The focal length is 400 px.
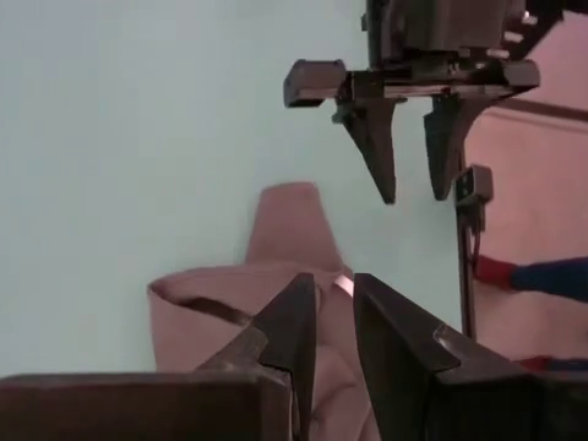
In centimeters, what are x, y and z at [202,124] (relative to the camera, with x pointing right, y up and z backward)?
(-12.0, 12.6, -52.3)

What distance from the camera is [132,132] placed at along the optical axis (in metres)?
0.498

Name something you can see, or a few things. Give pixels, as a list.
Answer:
- white tag (347, 284)

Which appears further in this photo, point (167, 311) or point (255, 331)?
point (167, 311)

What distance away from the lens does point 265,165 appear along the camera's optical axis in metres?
0.515

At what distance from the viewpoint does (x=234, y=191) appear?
495 mm

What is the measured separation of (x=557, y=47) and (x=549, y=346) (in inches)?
55.76

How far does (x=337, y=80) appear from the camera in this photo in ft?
0.864

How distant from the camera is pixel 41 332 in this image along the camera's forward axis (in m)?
0.392

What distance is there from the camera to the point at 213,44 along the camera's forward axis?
57.4 cm

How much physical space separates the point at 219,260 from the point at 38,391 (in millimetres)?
428

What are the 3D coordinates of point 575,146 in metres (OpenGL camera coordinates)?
(1.190, 0.314, -1.654)

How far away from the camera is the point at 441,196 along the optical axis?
28.7 centimetres

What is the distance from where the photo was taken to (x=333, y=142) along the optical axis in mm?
542

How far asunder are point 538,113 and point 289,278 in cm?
171.1

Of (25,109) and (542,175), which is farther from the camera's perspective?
(542,175)

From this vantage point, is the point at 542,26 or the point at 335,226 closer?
the point at 335,226

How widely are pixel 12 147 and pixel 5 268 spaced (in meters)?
0.150
